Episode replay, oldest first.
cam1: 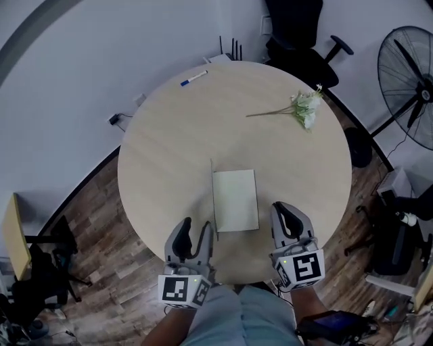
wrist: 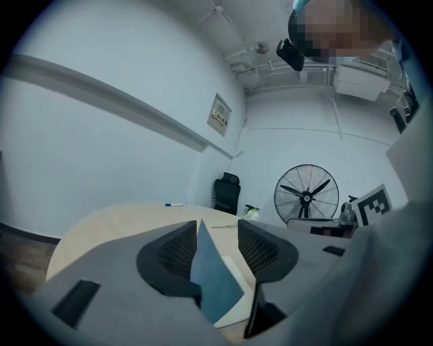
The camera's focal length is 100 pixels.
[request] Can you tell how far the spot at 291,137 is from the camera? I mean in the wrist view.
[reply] 1.5m
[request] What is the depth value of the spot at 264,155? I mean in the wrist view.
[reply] 1.7m
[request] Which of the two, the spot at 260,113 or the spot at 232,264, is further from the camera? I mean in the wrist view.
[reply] the spot at 260,113
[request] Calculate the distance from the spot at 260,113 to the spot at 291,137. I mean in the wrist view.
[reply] 0.9m
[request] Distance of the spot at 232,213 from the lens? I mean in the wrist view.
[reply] 1.7m
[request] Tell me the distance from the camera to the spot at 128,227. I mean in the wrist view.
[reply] 0.3m
